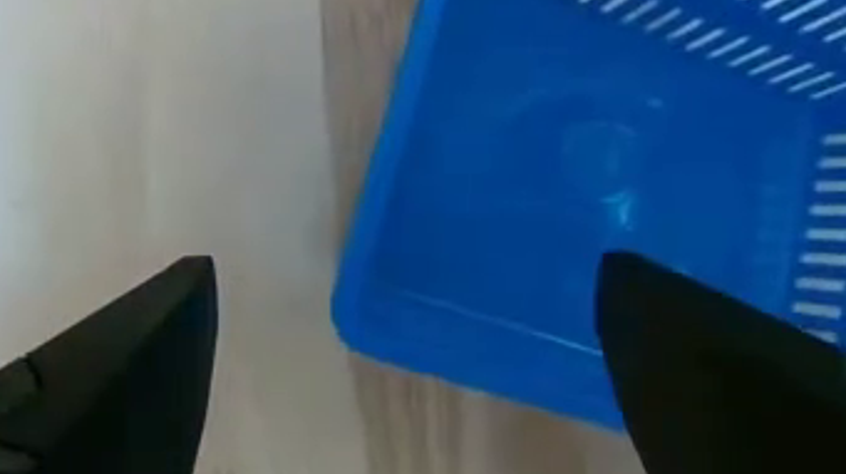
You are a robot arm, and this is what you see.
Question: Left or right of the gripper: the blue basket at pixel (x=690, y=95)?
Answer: right

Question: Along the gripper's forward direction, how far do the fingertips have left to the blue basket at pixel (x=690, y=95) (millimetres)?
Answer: 124

